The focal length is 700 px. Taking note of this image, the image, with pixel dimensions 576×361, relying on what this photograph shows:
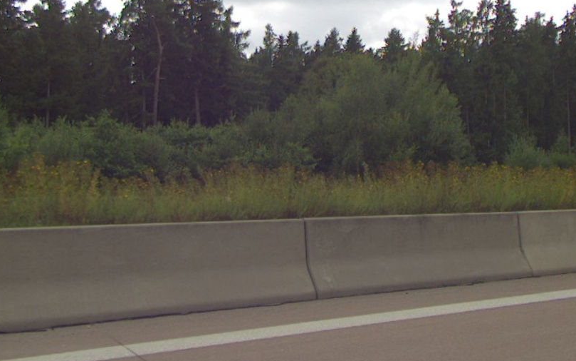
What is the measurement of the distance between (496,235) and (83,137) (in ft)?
128

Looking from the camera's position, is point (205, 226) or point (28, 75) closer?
point (205, 226)

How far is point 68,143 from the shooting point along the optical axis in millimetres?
42168

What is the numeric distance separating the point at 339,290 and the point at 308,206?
97 cm

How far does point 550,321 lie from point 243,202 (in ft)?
10.5

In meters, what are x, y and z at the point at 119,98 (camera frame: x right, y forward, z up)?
(-18.39, 75.22, 8.56)

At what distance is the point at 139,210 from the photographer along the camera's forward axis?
682 centimetres

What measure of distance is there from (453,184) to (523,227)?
44.9 inches

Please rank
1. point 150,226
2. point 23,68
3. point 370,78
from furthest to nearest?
point 23,68 → point 370,78 → point 150,226

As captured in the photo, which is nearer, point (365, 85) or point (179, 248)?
point (179, 248)

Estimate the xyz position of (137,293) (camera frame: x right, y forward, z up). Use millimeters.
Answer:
(-1402, 6453, -1007)

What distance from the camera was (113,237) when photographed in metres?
6.47

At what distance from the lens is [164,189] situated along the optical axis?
7831 mm

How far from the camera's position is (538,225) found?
391 inches

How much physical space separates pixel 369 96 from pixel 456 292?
48.7 metres

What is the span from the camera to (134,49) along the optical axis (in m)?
75.3

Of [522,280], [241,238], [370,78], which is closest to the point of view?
[241,238]

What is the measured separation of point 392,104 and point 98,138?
24595 millimetres

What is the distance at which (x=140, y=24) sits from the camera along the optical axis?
78255 mm

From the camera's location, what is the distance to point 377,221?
27.3 ft

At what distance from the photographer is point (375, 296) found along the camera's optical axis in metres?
7.49

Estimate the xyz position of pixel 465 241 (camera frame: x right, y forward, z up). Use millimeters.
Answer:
(2236, 9134, -737)

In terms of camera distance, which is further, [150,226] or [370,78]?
[370,78]
